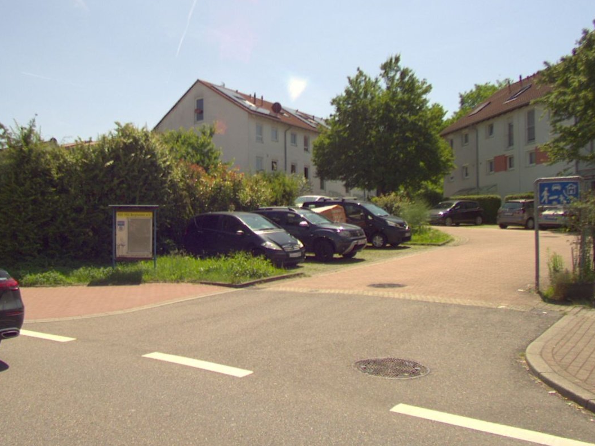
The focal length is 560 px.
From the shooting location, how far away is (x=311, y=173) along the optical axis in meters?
54.1

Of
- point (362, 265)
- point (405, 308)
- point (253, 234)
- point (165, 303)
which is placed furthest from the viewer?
point (362, 265)

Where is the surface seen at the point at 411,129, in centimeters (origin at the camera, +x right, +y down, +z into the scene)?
(758, -625, 4021)

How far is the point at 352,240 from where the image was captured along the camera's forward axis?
57.3ft

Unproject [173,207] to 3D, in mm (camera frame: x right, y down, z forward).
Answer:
(-3968, -481, 17679)

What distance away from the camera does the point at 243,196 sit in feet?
65.1

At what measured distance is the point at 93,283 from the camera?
41.3ft

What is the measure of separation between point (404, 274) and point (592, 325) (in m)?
6.16

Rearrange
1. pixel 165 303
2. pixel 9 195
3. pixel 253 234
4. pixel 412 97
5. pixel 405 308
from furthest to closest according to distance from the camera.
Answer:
pixel 412 97 > pixel 253 234 > pixel 9 195 > pixel 165 303 > pixel 405 308

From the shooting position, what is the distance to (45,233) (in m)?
14.0

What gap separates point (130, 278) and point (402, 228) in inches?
478

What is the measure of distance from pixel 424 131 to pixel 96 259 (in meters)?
32.6

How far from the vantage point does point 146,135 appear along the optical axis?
15.7 m

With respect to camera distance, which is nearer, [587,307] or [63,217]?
[587,307]

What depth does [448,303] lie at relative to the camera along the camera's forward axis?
32.3 feet

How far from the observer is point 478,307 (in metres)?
9.63

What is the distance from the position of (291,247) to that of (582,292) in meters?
7.34

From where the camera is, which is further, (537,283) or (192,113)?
(192,113)

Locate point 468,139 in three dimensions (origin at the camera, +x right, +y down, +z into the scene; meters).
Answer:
(13.63, -6.65, 49.10)

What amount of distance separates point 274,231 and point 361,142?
2547 cm

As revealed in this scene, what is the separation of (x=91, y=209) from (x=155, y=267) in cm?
278

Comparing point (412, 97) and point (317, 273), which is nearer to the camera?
point (317, 273)

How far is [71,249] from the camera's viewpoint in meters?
14.8
